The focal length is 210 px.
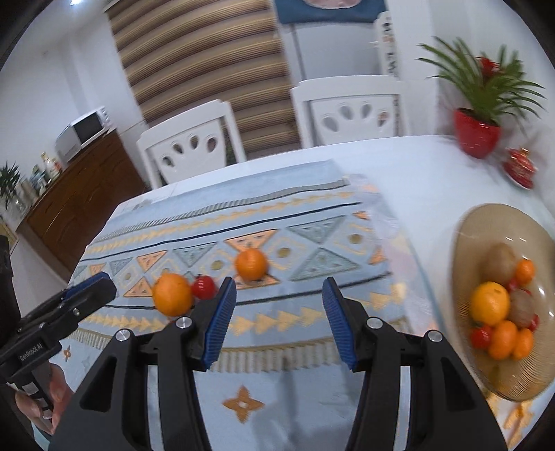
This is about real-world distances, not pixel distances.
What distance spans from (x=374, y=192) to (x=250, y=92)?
1547mm

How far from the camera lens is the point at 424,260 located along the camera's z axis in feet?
0.801

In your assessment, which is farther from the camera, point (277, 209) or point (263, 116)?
point (263, 116)

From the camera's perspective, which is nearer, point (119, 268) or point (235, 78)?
point (119, 268)

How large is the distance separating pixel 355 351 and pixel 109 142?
1.999m

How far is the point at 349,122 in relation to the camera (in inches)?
22.33

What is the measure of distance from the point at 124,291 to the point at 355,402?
0.397m

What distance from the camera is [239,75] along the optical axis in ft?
4.392

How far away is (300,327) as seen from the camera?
0.722 feet

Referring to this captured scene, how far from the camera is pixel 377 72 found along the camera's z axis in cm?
78.5

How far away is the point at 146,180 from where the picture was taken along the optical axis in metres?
1.762

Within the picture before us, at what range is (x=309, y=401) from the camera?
6.26 inches

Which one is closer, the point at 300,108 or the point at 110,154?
the point at 300,108

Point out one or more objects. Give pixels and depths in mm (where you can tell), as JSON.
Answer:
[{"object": "amber glass plate", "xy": [499, 222]}, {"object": "red lidded cup", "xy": [519, 168]}, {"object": "red potted plant", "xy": [476, 134]}, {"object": "red tomato", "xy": [204, 286], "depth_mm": 256}, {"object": "small tangerine", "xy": [251, 264], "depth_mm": 261}]

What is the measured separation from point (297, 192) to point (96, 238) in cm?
58.1

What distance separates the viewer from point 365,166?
42.5 centimetres

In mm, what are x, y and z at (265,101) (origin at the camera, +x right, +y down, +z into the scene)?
(-99, -1021, 1499)

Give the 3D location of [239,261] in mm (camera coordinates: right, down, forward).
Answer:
(-48, 41, 269)
